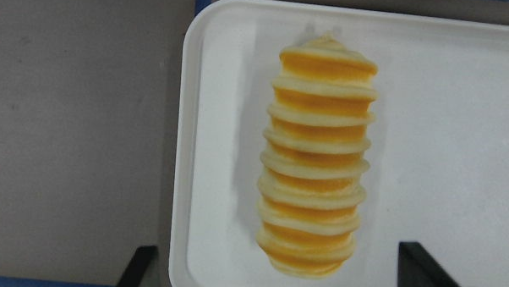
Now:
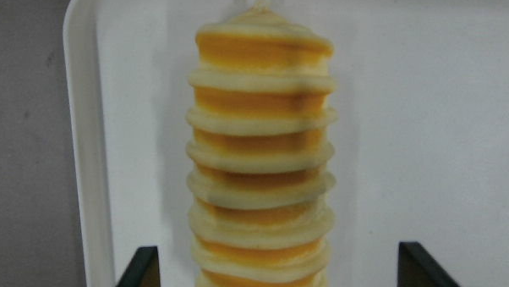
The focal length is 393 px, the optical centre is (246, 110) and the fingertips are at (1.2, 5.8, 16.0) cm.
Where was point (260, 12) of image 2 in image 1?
[328, 40]
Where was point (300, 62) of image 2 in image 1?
[356, 77]
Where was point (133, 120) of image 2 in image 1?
[220, 111]
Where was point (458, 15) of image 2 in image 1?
[465, 54]
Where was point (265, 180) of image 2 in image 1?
[324, 159]
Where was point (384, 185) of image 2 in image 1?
[400, 174]
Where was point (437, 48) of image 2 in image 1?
[448, 76]
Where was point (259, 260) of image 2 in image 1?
[313, 217]
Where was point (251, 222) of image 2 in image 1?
[311, 188]
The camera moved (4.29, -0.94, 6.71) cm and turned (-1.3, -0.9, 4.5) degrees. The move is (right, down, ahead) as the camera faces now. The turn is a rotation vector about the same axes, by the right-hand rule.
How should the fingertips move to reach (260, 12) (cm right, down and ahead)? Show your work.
Same point in image 1: (328, 40)
Lens distortion: small
Without the rotation = (328, 40) rotated by (1.3, 0.9, -4.5) degrees = (329, 24)
Parallax in x = 329 − 260 = 69 px
Pixels from centre = 329 − 246 = 83 px
Depth = (focal length × move right − pixels from centre × move ahead) / parallax = (393 × 4.29 − 83 × 6.71) / 69 = (1685.97 − 556.93) / 69 = 1129.04 / 69 = 16.4 cm
Right of the camera = (x − centre x) × depth / focal length = (260 − 246) × 16.4 / 393 = 0.6 cm
Down from the camera = (y − centre y) × depth / focal length = (12 − 110) × 16.4 / 393 = -4.1 cm
Offset = (right, down, depth) − fingertips = (0.6, -4.1, 16.4) − (1.2, 5.8, 16.0) = (-0.6, -9.9, 0.4) cm
Is that point where the fingertips would close? no
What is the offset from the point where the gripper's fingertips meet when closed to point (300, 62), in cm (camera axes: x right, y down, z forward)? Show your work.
Same point in image 1: (356, 77)
Lens distortion: small
Without the rotation = (356, 77) rotated by (1.3, 0.9, -4.5) degrees = (360, 59)
Parallax in x = 360 − 300 = 60 px
Pixels from centre = 360 − 246 = 114 px
Depth = (focal length × move right − pixels from centre × move ahead) / parallax = (393 × 4.29 − 114 × 6.71) / 60 = (1685.97 − 764.94) / 60 = 921.03 / 60 = 15.4 cm
Right of the camera = (x − centre x) × depth / focal length = (300 − 246) × 15.4 / 393 = 2.1 cm
Down from the camera = (y − centre y) × depth / focal length = (62 − 110) × 15.4 / 393 = -1.9 cm
Offset = (right, down, depth) − fingertips = (2.1, -1.9, 15.4) − (1.2, 5.8, 16.0) = (0.9, -7.7, -0.6) cm
Is that point where the fingertips would close? no
